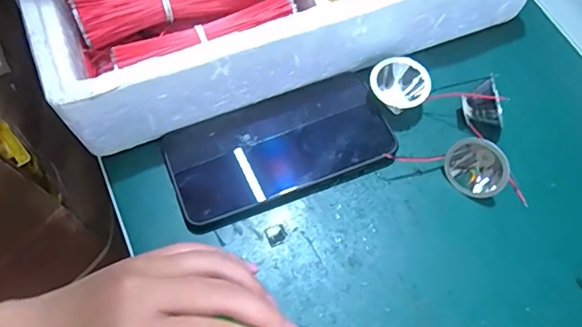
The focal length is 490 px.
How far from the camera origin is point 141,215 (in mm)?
370

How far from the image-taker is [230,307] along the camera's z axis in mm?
241

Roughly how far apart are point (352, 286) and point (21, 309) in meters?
0.202

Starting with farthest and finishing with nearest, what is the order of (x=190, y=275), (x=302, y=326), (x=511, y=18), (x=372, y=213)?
(x=511, y=18)
(x=372, y=213)
(x=302, y=326)
(x=190, y=275)

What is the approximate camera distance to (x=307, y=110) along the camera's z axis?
1.234 ft

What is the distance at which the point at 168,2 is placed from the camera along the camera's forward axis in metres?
0.361

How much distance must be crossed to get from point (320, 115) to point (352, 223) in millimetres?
86

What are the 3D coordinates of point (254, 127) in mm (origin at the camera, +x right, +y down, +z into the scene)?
(-28, -28, 371)

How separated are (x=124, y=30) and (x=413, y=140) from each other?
0.769 ft

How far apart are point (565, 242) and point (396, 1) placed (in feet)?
0.692

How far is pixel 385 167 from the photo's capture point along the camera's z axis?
1.217 ft

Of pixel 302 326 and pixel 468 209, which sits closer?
pixel 302 326

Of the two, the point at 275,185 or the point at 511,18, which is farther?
the point at 511,18

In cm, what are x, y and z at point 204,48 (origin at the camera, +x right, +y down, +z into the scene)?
(-5.7, -7.7, 32.4)

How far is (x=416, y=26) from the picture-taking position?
0.377 metres

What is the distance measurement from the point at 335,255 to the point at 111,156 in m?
0.182

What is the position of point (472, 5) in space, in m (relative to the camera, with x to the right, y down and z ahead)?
(0.143, -0.124, 0.383)

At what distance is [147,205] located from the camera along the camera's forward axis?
0.370m

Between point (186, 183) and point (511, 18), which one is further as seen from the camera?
point (511, 18)

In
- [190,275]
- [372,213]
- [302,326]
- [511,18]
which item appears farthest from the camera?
[511,18]

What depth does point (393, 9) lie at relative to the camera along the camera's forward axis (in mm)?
347

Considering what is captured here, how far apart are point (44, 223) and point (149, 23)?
0.305 m

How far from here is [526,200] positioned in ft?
1.191
